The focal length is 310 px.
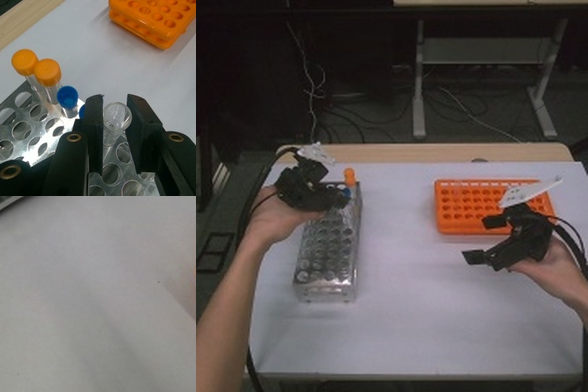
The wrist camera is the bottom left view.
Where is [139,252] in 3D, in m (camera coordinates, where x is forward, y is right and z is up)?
(0.262, 0.035, 0.035)

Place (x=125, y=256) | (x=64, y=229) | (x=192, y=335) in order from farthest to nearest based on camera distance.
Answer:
(x=64, y=229), (x=125, y=256), (x=192, y=335)

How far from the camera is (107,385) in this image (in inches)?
8.34

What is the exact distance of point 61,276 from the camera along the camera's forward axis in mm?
259

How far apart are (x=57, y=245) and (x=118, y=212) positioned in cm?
6.5

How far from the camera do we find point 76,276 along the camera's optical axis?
258 millimetres

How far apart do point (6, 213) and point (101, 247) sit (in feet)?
0.366

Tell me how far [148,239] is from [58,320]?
0.103 meters

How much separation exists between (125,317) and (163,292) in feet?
0.117

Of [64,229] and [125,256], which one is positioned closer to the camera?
[125,256]

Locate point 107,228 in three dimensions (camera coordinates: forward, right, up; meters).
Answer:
(0.279, 0.008, 0.060)

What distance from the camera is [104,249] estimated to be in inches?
10.55

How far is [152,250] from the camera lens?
0.262 metres

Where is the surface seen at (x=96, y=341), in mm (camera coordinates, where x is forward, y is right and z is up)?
(228, -2, -34)

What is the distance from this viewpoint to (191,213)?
0.276m

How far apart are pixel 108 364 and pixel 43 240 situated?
0.130 m

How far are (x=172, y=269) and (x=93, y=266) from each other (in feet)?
0.210

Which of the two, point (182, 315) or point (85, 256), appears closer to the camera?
point (182, 315)

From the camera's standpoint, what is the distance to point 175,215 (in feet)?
0.908

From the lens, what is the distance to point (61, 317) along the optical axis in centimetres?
24.0

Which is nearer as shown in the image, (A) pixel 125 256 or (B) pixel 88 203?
(A) pixel 125 256

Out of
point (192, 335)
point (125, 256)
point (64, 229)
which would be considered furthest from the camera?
point (64, 229)

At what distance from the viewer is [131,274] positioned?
0.252 meters
